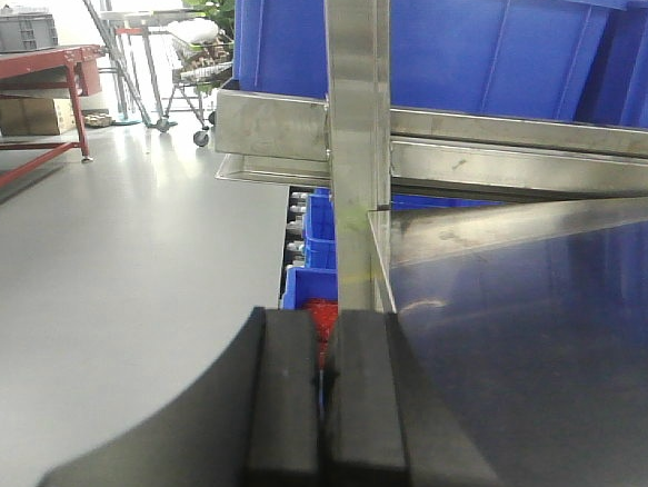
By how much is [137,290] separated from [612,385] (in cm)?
181.9

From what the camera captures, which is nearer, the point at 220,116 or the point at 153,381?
the point at 220,116

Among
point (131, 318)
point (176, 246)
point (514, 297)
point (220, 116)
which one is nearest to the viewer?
point (514, 297)

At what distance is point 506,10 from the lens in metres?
0.644

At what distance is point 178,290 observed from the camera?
193.4 centimetres

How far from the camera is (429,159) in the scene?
0.605 m

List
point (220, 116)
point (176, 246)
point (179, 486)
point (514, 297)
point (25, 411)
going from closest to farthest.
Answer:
1. point (179, 486)
2. point (514, 297)
3. point (220, 116)
4. point (25, 411)
5. point (176, 246)

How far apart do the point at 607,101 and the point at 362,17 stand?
1.292ft

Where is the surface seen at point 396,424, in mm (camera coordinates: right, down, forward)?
(10, 26, 82)

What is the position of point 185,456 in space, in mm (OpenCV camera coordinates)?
(-17, 27, 70)

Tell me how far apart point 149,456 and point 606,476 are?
27.0 cm

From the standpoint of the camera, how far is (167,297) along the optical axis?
6.209ft

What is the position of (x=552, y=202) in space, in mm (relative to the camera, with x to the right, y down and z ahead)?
(254, -45, 619)

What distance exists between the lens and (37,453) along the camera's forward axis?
1238 mm

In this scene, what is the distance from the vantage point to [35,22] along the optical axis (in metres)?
3.077

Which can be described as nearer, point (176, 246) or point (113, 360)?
point (113, 360)

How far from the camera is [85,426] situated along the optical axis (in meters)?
1.321

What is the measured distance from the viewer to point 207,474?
0.217 ft

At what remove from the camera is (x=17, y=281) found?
2038 mm

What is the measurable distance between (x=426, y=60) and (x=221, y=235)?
1.833 meters

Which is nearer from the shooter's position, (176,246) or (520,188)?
(520,188)

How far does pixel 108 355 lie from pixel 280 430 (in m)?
1.656

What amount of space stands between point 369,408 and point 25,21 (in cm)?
362.8
